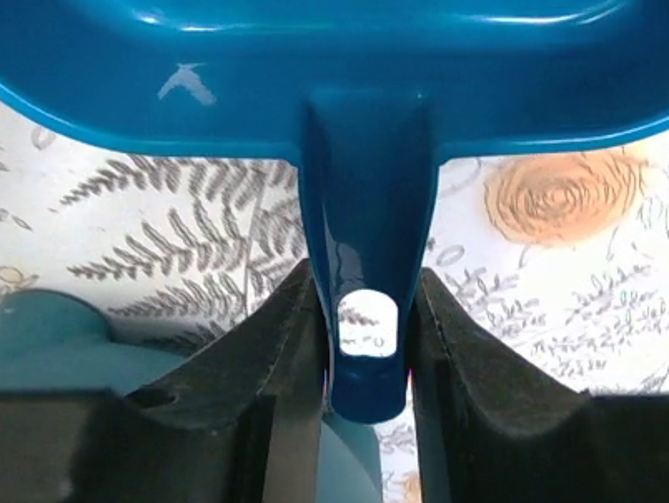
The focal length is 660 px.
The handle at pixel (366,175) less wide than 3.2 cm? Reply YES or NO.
YES
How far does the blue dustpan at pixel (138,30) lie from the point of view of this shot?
107 mm
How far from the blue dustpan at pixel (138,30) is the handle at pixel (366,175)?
45 mm
